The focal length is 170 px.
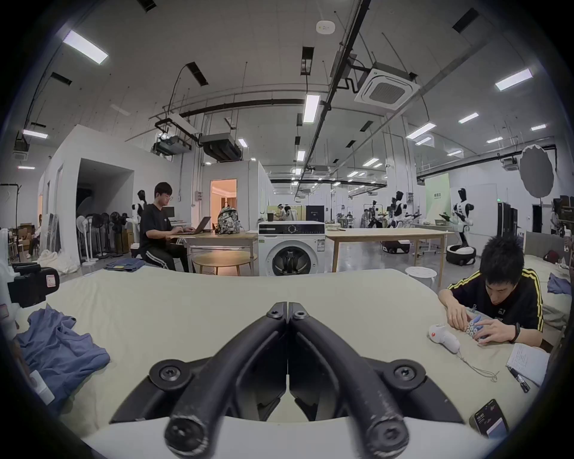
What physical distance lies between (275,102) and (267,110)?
112.16 inches

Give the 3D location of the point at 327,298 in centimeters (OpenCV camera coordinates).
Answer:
(17.4, 29.4, 67.9)

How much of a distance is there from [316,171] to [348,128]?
2.712m

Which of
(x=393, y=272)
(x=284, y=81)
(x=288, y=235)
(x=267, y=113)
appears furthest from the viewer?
(x=267, y=113)

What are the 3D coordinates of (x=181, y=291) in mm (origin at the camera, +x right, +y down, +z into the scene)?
(-501, 295, 679)

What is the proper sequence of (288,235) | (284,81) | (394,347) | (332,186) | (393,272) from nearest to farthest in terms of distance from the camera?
(394,347)
(393,272)
(288,235)
(284,81)
(332,186)

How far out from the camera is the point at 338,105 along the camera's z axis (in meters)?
5.125

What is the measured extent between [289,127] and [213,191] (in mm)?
4552

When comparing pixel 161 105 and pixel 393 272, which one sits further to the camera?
pixel 161 105

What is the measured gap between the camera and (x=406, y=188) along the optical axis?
17.690ft

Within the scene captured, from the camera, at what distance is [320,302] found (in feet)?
2.124

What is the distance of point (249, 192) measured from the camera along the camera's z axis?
20.862ft

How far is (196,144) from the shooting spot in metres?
5.359

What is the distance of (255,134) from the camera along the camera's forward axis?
24.874 feet

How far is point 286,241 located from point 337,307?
0.907 m

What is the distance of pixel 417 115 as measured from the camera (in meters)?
4.459

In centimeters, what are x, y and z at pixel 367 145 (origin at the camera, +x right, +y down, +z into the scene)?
(387.9, -406.5, 698.7)

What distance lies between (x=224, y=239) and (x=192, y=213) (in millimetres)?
5118

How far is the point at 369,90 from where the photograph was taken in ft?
7.267

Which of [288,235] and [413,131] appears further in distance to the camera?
[413,131]

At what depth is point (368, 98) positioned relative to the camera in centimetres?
246.8

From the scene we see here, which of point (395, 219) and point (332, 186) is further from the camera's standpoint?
point (332, 186)

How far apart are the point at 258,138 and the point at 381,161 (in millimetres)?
6167
